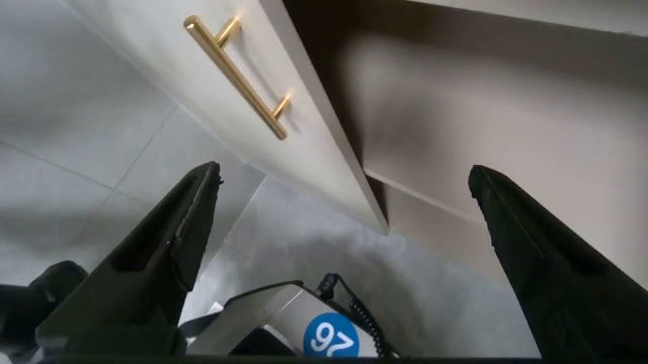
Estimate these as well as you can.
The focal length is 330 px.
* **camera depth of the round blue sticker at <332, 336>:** 56.4 centimetres
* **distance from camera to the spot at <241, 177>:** 88.7 centimetres
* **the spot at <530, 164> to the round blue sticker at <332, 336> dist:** 40.5 centimetres
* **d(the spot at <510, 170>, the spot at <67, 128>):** 59.8 centimetres
